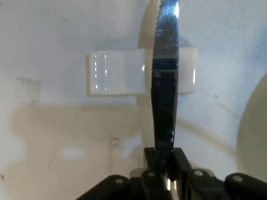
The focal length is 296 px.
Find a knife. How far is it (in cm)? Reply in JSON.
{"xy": [165, 93], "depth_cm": 15.9}
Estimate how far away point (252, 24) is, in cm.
20.7
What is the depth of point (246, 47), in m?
0.21
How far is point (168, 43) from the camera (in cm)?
15.5
